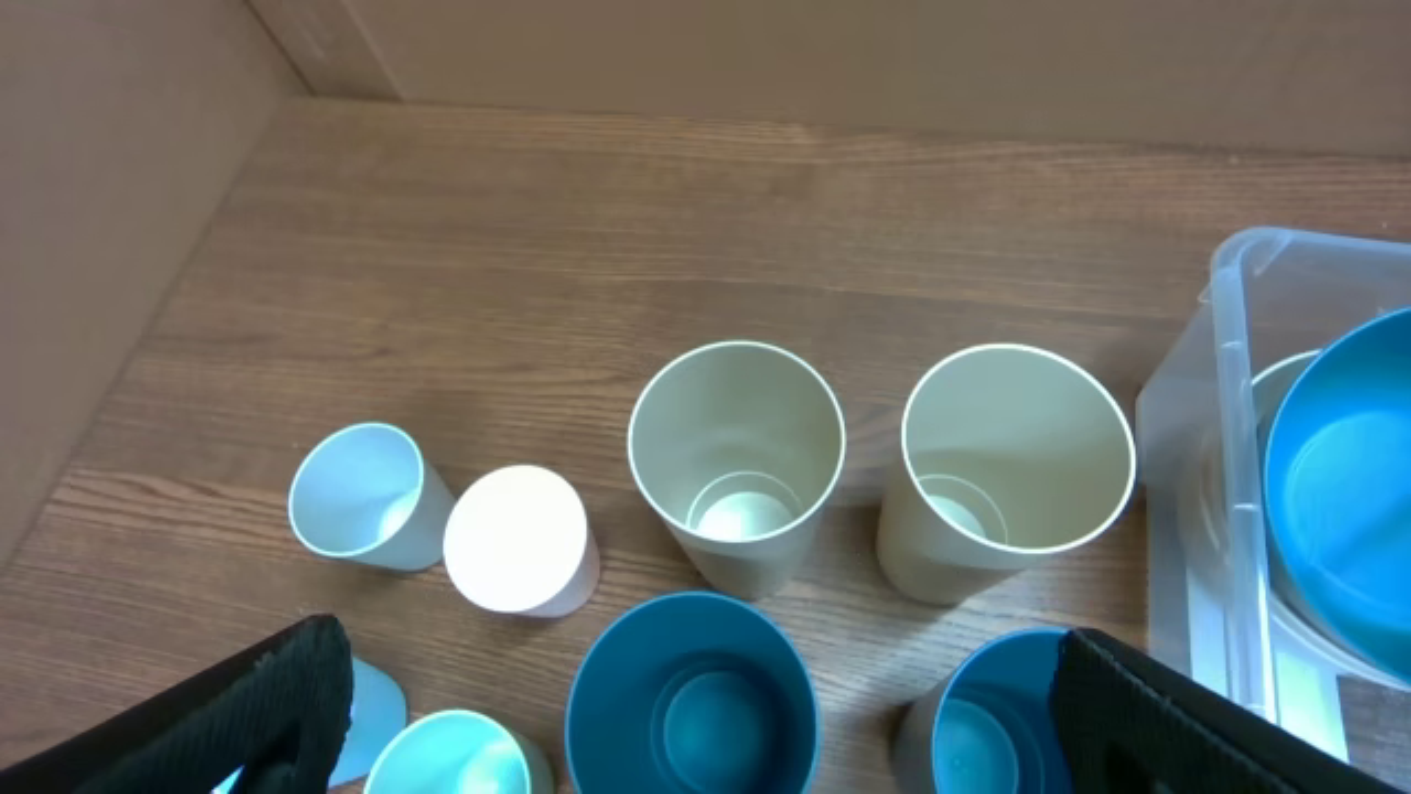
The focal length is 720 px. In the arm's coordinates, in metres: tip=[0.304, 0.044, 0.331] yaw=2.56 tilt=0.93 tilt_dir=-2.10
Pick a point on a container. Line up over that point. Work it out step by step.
Container: at (1301, 283)
Going straight down, the gripper lands at: (746, 737)
Gap right in the image ~ 0.289 m
Gap up in the image ~ 0.207 m
Image right, in the arm's axes = (cos(yaw), sin(yaw)) = (cos(2.56), sin(2.56)) = (-0.836, 0.549)
Image up, in the arm's axes = (-sin(yaw), cos(yaw)) = (-0.549, -0.836)
Move = gap right * image right + gap up * image up = 0.289 * (-0.836, 0.549) + 0.207 * (-0.549, -0.836) = (-0.355, -0.014) m
Target = tip + move = (0.304, 0.044) + (-0.355, -0.014) = (-0.051, 0.030) m
Length of the move = sqrt((-0.355)**2 + (-0.014)**2) = 0.355 m
Lined up before moving (within 0.02 m)? 0.355 >= 0.02, so no
